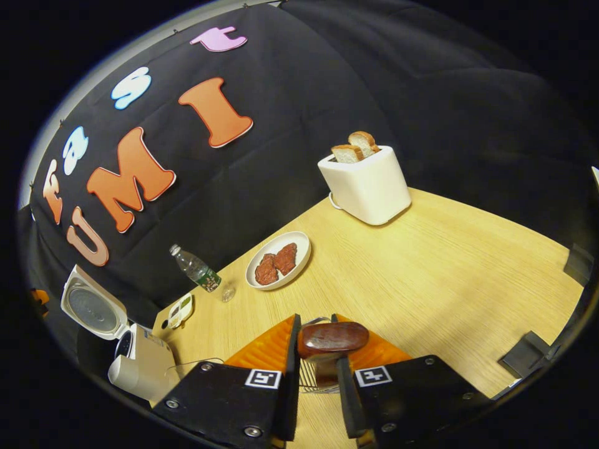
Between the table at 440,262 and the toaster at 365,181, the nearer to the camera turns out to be the table.
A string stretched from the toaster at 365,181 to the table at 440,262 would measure 21 cm.
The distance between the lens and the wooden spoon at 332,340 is 8 cm.
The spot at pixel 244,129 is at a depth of 58 cm.
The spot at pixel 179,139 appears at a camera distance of 52 cm.
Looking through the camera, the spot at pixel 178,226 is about 63 cm away.
